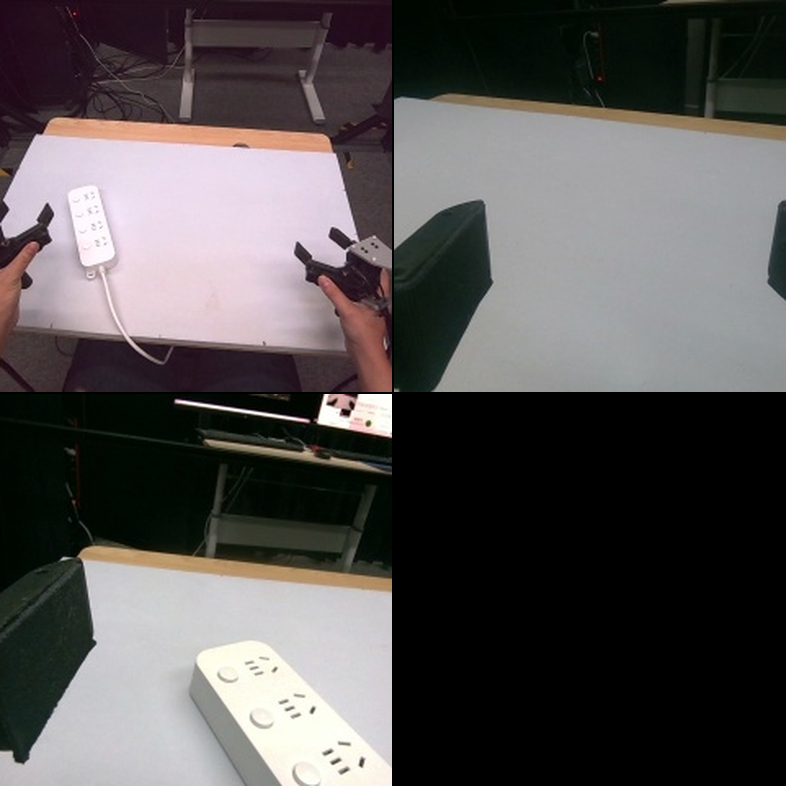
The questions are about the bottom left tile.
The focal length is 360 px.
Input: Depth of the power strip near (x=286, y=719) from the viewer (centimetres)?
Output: 21.9 centimetres
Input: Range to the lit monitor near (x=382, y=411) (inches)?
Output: 60.6 inches
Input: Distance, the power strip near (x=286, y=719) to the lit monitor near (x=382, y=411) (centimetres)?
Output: 178.1 centimetres
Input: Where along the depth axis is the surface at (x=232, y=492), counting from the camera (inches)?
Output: 81.4 inches
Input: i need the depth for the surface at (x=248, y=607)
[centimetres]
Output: 42.2 centimetres
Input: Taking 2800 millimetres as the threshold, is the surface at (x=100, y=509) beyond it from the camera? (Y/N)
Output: N
